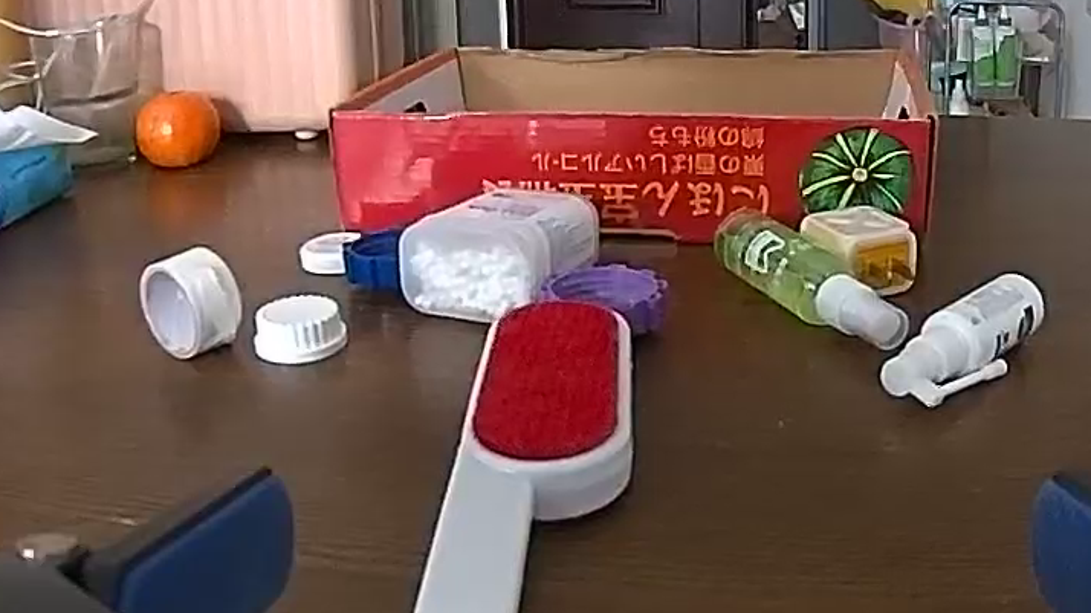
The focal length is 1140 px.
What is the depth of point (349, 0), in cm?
81.6
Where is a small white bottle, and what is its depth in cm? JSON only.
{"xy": [964, 344], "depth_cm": 42.7}
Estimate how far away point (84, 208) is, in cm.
68.4
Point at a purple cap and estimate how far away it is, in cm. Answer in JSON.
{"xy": [650, 289], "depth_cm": 48.5}
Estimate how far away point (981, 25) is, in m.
2.163
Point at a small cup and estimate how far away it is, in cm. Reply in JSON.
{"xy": [191, 303], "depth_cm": 45.1}
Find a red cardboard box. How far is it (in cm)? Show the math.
Pixel: (676, 144)
Endpoints: (332, 144), (932, 146)
Size in the image = √((932 - 332)² + (146 - 144)²) = 600 px
Physical size ≈ 32.1 cm
Distance = focal length · physical size / size in the image = 1140 · 32.1 / 600 = 61.0 cm
